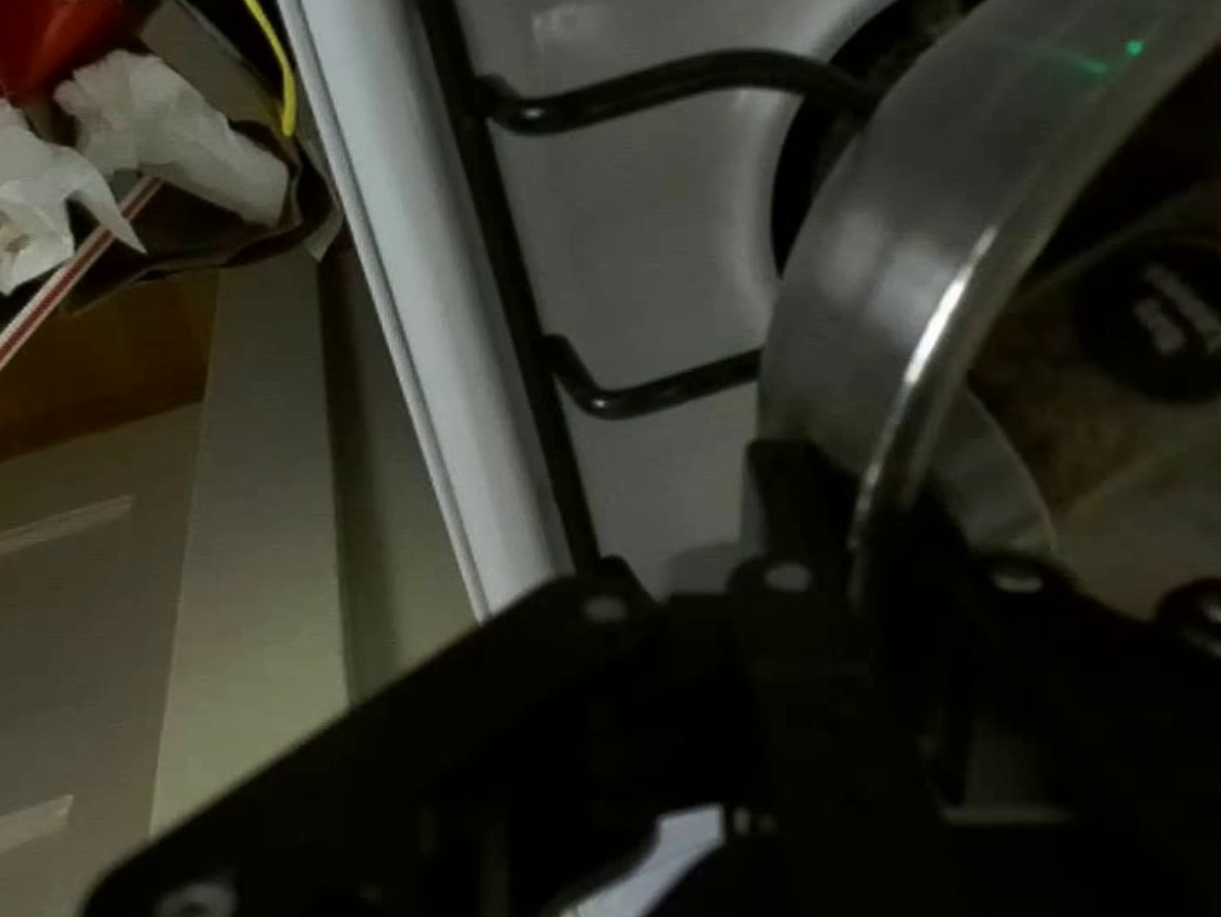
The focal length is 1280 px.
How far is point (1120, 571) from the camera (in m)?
0.220
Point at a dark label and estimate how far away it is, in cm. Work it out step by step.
Pixel: (1169, 301)
Opposite edges: (1170, 237), (1170, 401)
Size in pixels = 401 − 237 = 164 px
Actual size ≈ 2.6 cm
Distance from the camera = focal length × actual size ÷ size in pixels = 1280 × 2.6 ÷ 164 = 20.3 cm
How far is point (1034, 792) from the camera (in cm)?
10.4
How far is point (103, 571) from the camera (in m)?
1.002
